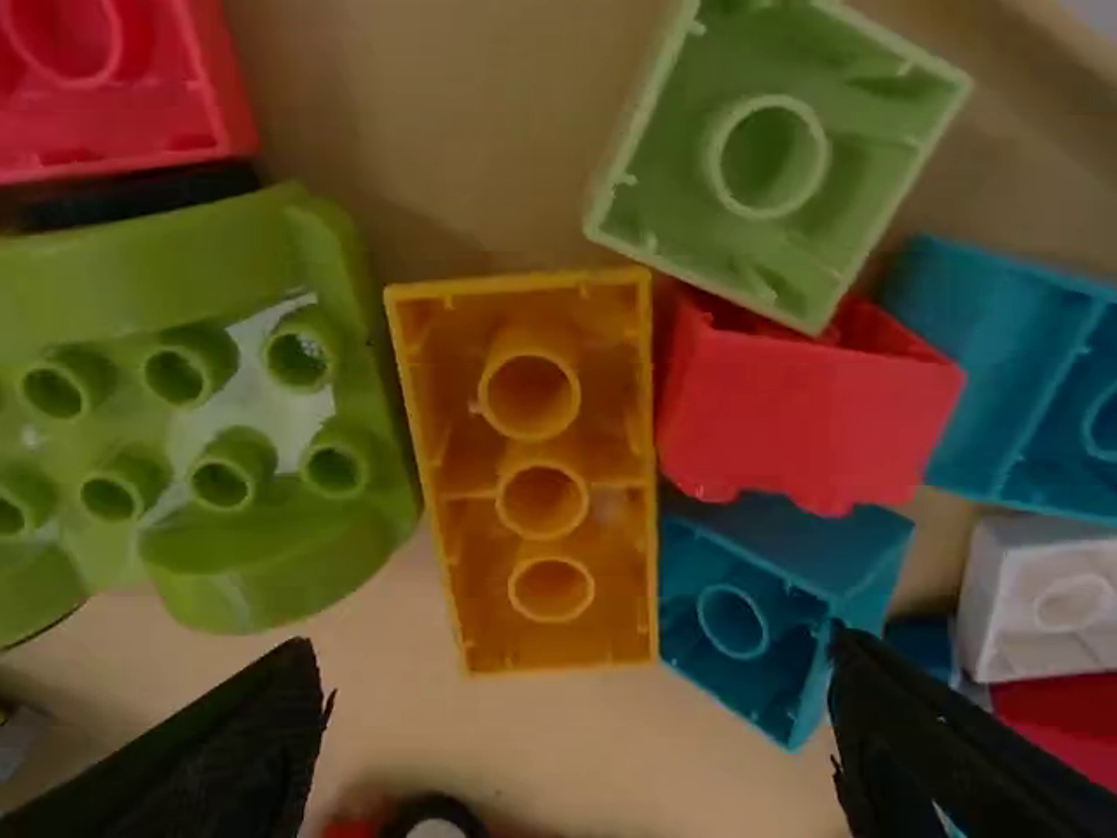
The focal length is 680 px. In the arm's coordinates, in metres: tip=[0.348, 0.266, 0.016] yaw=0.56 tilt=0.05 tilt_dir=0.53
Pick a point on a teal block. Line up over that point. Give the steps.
Teal block: pixel (742, 596)
Spot straight below the gripper: (571, 606)
Offset right in the picture: about 0.029 m
Offset up in the picture: about -0.005 m
Picture right, in the arm's axes = (cos(yaw), sin(yaw)) = (cos(0.56), sin(0.56)) = (0.847, 0.531)
Picture up, in the arm's axes = (-sin(yaw), cos(yaw)) = (-0.531, 0.847)
Move = offset right * picture right + offset up * picture up = 0.029 * (0.847, 0.531) + (-0.005) * (-0.531, 0.847) = (0.027, 0.011) m
Goal = tip + move = (0.348, 0.266) + (0.027, 0.011) = (0.375, 0.277) m
Distance to move = sqrt(0.027^2 + 0.011^2) = 0.029 m
Lined up already (within 0.02 m)? 0.029 >= 0.02, so no
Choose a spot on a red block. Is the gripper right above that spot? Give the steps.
Red block: pixel (794, 411)
Spot straight below the gripper: (571, 606)
Offset right in the picture: about 0.027 m
Offset up in the picture: about 0.037 m
Picture right, in the arm's axes = (cos(yaw), sin(yaw)) = (cos(0.56), sin(0.56)) = (0.847, 0.531)
Picture up, in the arm's axes = (-sin(yaw), cos(yaw)) = (-0.531, 0.847)
Move = offset right * picture right + offset up * picture up = 0.027 * (0.847, 0.531) + 0.037 * (-0.531, 0.847) = (0.003, 0.046) m
Goal = tip + move = (0.348, 0.266) + (0.003, 0.046) = (0.351, 0.312) m
Distance to move = sqrt(0.003^2 + 0.046^2) = 0.046 m
Lined up (within 0.02 m)? 0.046 >= 0.02, so no
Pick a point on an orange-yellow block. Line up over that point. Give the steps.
Orange-yellow block: pixel (543, 473)
Spot straight below the gripper: (571, 606)
Offset right in the picture: about -0.004 m
Offset up in the picture: about 0.020 m
Picture right, in the arm's axes = (cos(yaw), sin(yaw)) = (cos(0.56), sin(0.56)) = (0.847, 0.531)
Picture up, in the arm's axes = (-sin(yaw), cos(yaw)) = (-0.531, 0.847)
Move = offset right * picture right + offset up * picture up = -0.004 * (0.847, 0.531) + 0.020 * (-0.531, 0.847) = (-0.014, 0.015) m
Goal = tip + move = (0.348, 0.266) + (-0.014, 0.015) = (0.334, 0.281) m
Distance to move = sqrt((-0.014)^2 + 0.015^2) = 0.021 m
Lined up already (within 0.02 m)? 0.021 >= 0.02, so no
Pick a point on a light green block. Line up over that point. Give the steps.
Light green block: pixel (777, 157)
Spot straight below the gripper: (571, 606)
Offset right in the picture: about 0.026 m
Offset up in the picture: about 0.065 m
Picture right, in the arm's axes = (cos(yaw), sin(yaw)) = (cos(0.56), sin(0.56)) = (0.847, 0.531)
Picture up, in the arm's axes = (-sin(yaw), cos(yaw)) = (-0.531, 0.847)
Move = offset right * picture right + offset up * picture up = 0.026 * (0.847, 0.531) + 0.065 * (-0.531, 0.847) = (-0.012, 0.069) m
Goal = tip + move = (0.348, 0.266) + (-0.012, 0.069) = (0.336, 0.335) m
Distance to move = sqrt((-0.012)^2 + 0.069^2) = 0.070 m
Lined up already (within 0.02 m)? 0.070 >= 0.02, so no
